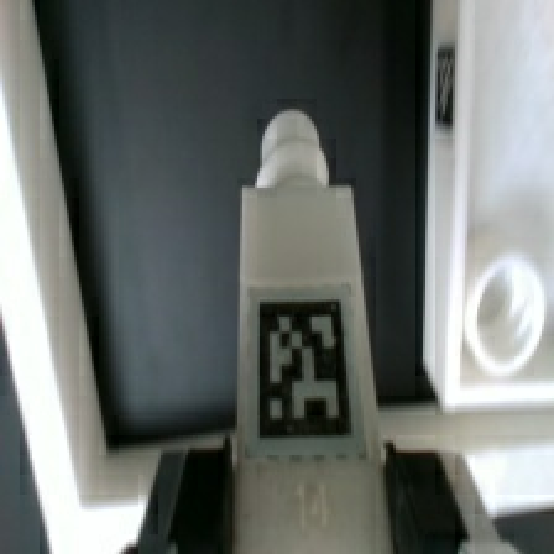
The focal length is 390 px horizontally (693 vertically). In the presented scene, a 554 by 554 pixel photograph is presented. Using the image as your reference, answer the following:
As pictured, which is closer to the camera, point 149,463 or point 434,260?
point 434,260

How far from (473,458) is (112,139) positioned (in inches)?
7.69

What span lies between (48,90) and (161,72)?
0.182 feet

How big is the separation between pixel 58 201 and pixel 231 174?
3.34 inches

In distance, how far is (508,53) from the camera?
0.179 metres

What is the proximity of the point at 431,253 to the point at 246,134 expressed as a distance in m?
0.095

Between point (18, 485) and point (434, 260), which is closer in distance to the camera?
point (434, 260)

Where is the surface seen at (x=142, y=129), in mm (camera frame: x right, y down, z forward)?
(-68, -39, 192)

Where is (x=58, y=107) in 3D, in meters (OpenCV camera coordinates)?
(-0.108, -0.045, 0.191)

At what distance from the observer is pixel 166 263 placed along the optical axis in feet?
0.664

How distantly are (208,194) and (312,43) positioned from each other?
2.57 inches

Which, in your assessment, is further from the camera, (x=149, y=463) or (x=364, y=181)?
(x=149, y=463)

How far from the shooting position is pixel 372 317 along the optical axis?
204 mm

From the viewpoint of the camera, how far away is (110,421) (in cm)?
21.7

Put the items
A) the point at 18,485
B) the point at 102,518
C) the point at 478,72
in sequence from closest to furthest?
the point at 478,72, the point at 102,518, the point at 18,485

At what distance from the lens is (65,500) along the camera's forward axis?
20.0 centimetres

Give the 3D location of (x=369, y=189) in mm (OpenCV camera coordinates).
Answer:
(44, -23, 194)

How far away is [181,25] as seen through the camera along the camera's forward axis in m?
0.184

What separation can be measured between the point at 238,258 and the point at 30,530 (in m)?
0.155

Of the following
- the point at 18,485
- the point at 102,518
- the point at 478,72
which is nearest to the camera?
the point at 478,72

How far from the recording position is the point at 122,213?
199 mm

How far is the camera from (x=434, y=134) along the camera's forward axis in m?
0.182

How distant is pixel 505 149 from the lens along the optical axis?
7.29 inches
